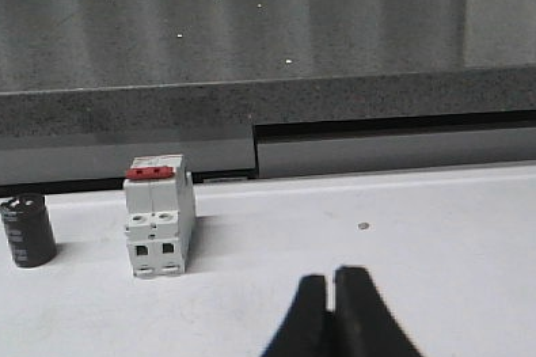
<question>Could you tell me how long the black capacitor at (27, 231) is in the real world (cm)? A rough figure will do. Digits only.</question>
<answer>5</answer>
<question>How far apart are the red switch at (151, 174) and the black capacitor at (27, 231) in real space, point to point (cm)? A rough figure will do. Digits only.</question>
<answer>10</answer>
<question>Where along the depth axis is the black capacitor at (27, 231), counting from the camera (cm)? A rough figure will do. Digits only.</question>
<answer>47</answer>
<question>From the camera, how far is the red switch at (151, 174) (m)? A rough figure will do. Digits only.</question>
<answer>0.45</answer>
